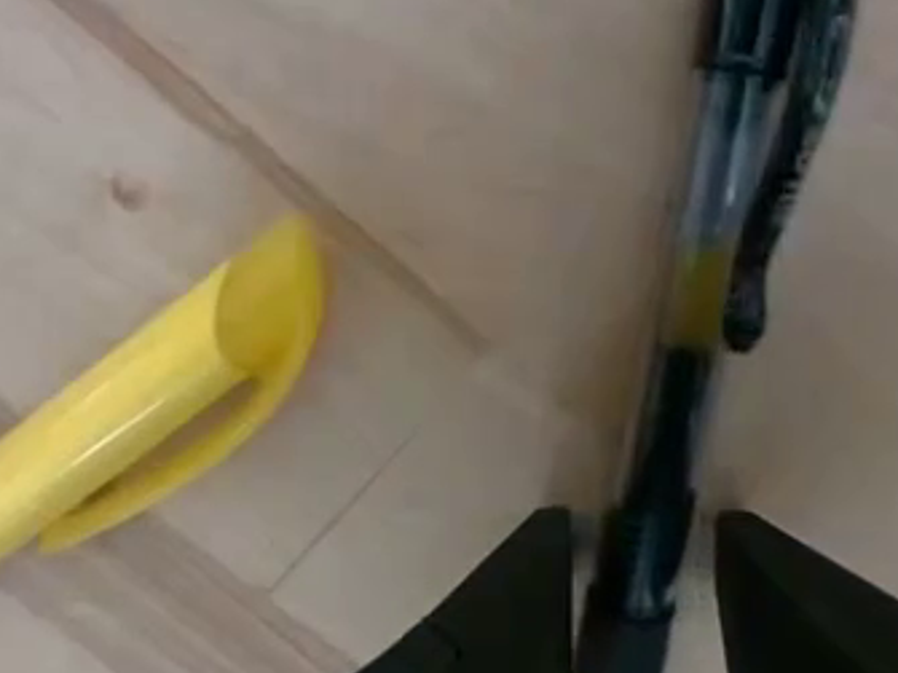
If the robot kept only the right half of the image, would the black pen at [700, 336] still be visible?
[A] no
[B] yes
[B] yes
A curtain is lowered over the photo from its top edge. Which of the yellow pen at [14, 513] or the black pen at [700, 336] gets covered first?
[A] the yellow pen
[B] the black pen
[B] the black pen
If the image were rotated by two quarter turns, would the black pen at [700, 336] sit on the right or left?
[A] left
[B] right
[A] left
